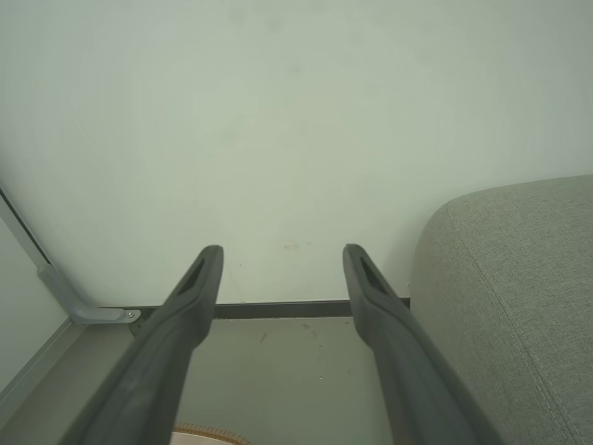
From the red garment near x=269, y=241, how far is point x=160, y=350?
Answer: not in this picture
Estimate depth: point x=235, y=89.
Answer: 20.4 inches
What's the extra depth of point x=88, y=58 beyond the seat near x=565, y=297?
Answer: 10.8 inches
